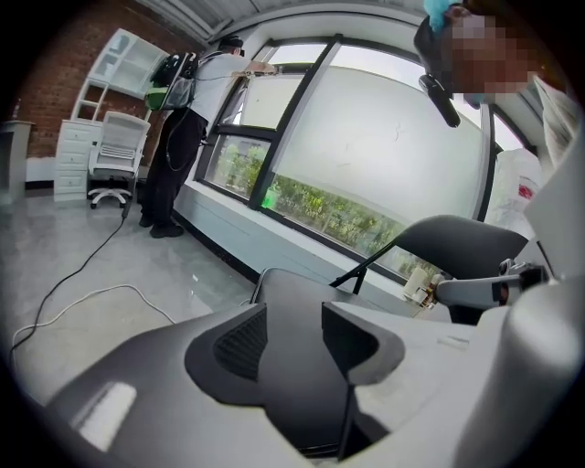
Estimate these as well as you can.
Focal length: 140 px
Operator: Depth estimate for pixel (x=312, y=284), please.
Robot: Its depth is about 37.3 centimetres.
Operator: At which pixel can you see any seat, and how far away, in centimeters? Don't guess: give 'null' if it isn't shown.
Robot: (x=292, y=302), 27.0 centimetres
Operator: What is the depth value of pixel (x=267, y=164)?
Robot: 99.9 centimetres from the camera.
